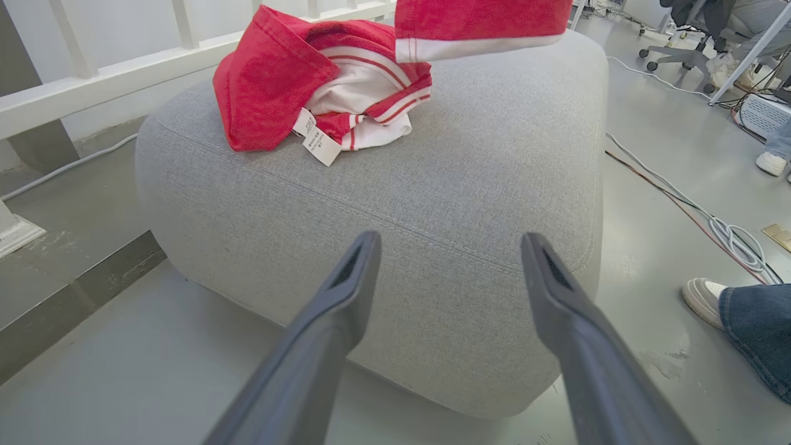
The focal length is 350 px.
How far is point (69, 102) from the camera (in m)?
0.503
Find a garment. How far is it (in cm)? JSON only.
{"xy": [320, 66], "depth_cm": 32.7}
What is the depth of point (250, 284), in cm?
40.5
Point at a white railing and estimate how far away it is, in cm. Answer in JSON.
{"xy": [92, 80], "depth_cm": 52.3}
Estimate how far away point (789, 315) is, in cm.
58.5
